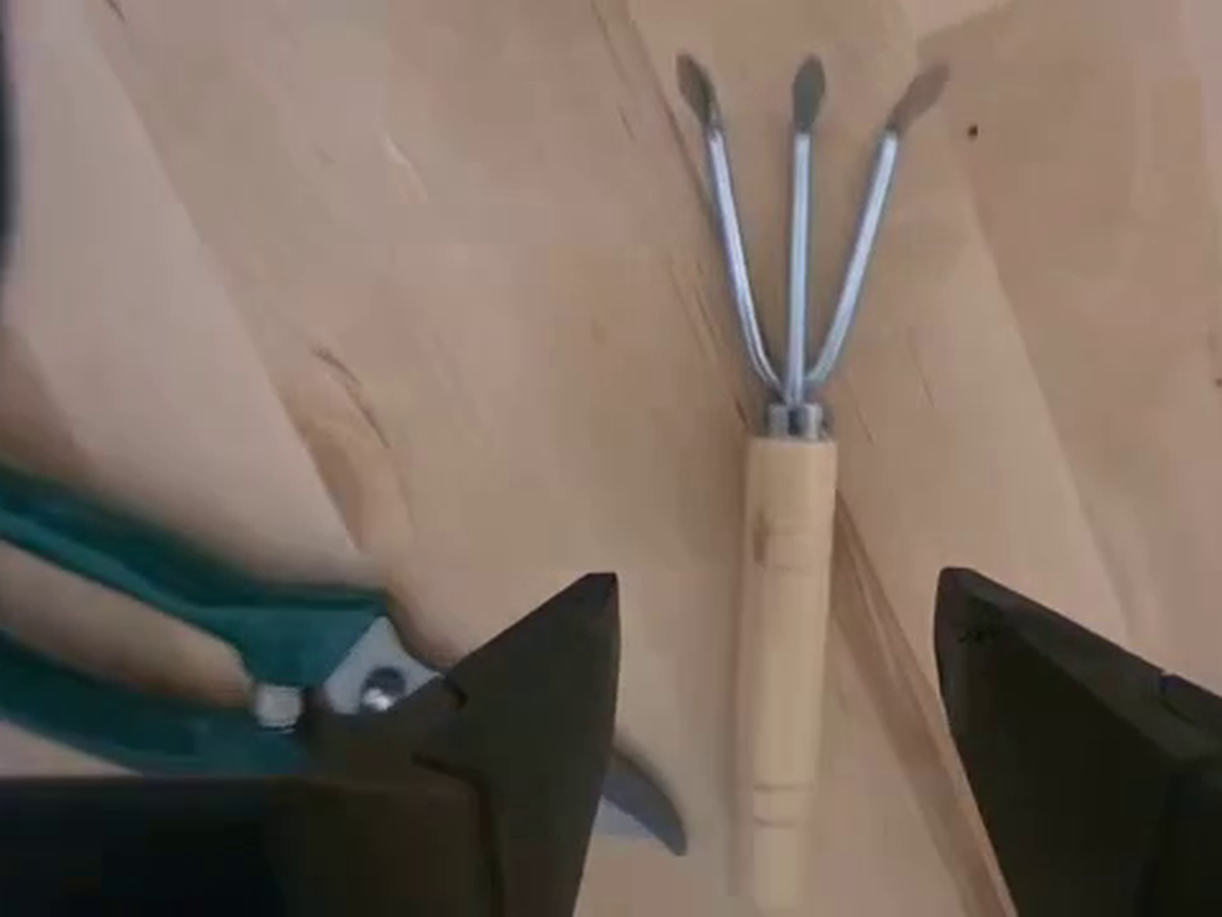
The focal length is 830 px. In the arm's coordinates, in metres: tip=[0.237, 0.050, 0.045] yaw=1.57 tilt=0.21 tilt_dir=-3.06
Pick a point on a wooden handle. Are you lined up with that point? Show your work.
Wooden handle: at (790, 467)
Going straight down, the gripper lands at: (766, 520)
Gap right in the image ≈ 0.005 m
Gap up in the image ≈ 0.011 m
Image right, in the arm's axes = (cos(yaw), sin(yaw)) = (cos(1.57), sin(1.57)) = (0.001, 1.000)
Image up, in the arm's axes = (-sin(yaw), cos(yaw)) = (-1.000, 0.001)
Move = gap right * image right + gap up * image up = 0.005 * (0.001, 1.000) + 0.011 * (-1.000, 0.001) = (-0.011, 0.005) m
Target = tip + move = (0.237, 0.050) + (-0.011, 0.005) = (0.226, 0.055) m
Distance to move = sqrt((-0.011)^2 + 0.005^2) = 0.012 m
Lined up (within 0.02 m)? 0.012 < 0.02, so yes
